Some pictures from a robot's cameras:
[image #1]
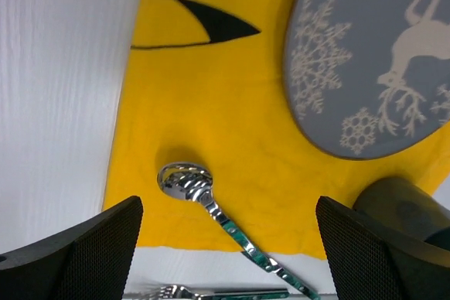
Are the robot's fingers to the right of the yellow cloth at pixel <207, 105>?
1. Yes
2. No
1
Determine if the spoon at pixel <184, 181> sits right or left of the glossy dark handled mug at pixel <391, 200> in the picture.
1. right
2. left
2
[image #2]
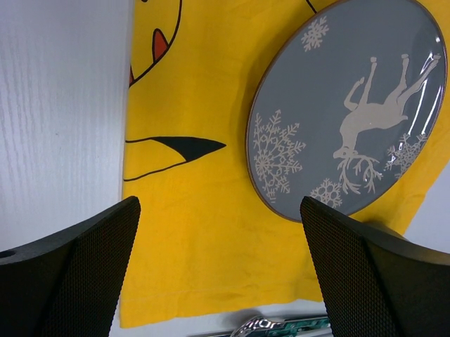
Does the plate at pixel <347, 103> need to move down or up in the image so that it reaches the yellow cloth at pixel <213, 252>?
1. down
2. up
1
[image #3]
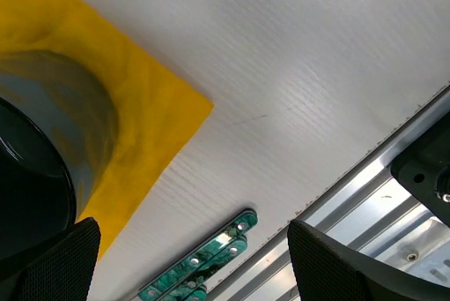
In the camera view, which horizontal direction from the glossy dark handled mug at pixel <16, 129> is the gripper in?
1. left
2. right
2
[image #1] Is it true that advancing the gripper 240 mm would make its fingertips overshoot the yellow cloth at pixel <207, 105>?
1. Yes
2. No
1
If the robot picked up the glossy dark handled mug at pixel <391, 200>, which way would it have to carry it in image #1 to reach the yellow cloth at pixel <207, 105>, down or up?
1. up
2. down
1
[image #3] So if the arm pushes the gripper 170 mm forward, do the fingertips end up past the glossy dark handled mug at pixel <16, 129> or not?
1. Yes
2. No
1
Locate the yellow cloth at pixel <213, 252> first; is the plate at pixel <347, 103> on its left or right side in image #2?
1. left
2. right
2
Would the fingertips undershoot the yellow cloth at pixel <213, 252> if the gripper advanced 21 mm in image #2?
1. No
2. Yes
2
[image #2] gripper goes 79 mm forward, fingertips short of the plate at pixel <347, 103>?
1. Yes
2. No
1
